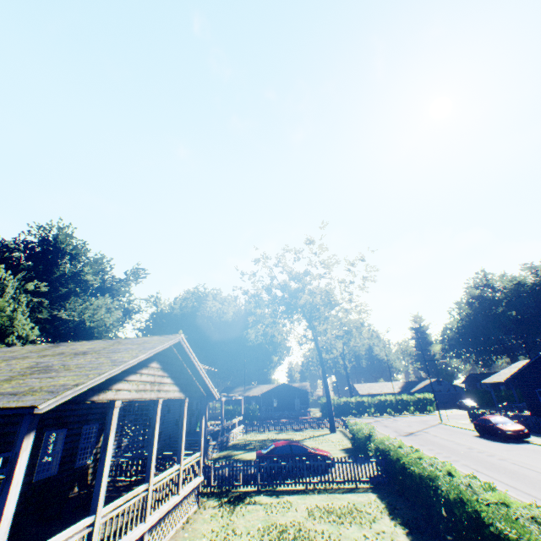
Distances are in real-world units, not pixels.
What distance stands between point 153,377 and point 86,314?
31303 millimetres

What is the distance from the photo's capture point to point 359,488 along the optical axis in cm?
1341

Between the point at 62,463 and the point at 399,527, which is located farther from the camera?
the point at 62,463

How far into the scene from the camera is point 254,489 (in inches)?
551

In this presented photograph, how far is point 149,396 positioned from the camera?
8.97m

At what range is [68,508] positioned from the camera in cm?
998

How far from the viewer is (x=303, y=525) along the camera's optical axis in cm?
998

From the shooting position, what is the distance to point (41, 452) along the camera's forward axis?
1027cm

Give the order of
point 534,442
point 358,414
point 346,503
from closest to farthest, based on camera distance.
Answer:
point 346,503
point 534,442
point 358,414

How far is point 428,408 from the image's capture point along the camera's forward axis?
158 ft

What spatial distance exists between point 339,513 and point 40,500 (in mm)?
11372

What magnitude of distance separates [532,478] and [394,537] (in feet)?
33.6

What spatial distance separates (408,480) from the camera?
36.0 ft

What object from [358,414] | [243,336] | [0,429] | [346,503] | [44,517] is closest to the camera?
[0,429]

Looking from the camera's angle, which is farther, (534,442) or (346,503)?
(534,442)

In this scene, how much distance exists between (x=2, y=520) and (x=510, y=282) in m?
94.2

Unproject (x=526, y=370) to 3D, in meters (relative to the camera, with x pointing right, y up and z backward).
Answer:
(26.42, -10.35, -27.95)

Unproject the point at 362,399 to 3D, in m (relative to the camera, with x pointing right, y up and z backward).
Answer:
(16.83, -23.65, -49.62)

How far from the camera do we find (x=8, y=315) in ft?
97.9

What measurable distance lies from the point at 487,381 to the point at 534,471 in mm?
22601

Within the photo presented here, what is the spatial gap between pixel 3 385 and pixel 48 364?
1.64 metres

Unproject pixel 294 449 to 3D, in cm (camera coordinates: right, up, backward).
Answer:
(149, -1105, -1672)

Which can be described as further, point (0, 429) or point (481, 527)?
point (0, 429)
